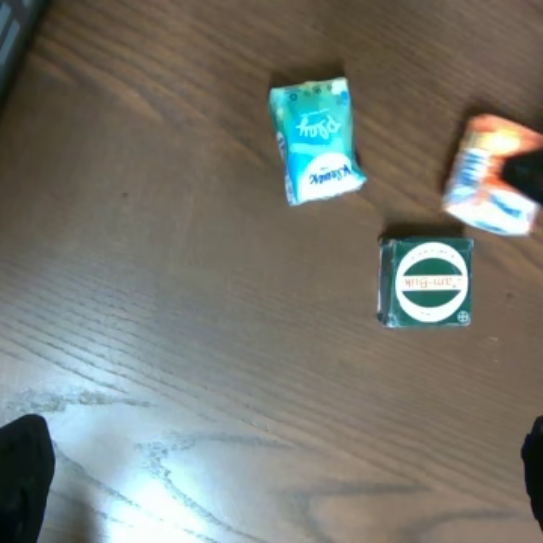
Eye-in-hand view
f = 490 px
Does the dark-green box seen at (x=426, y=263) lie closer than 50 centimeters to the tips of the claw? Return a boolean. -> True
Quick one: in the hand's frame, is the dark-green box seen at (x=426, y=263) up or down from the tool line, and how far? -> Down: 7.2 centimeters
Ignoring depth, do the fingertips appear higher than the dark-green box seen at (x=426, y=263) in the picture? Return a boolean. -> False
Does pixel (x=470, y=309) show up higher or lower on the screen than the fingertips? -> Higher
